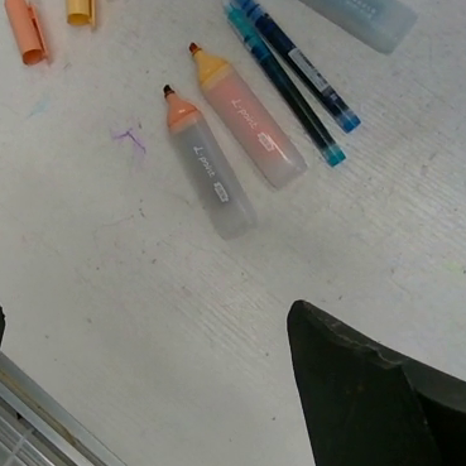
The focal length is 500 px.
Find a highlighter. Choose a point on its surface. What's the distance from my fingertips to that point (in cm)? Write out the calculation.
Where the fingertips would meet: pixel (143, 312), depth ≈ 14.9 cm
Highlighter: pixel (278, 158), depth ≈ 29.0 cm
Forward = object depth - fingertip depth = 29.0 - 14.9 = 14.1 cm
Right of the fingertips ≈ 7.3 cm
Down from the fingertips ≈ -7.5 cm
Total distance = sqrt(forward^2 + right^2 + down^2) = sqrt(14.1^2 + 7.3^2 + (-7.5)^2) = 17.6 cm
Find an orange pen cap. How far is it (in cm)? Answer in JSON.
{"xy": [22, 15], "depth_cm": 32.1}
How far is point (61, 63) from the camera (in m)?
0.34
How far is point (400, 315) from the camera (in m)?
0.29
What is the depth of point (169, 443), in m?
0.35
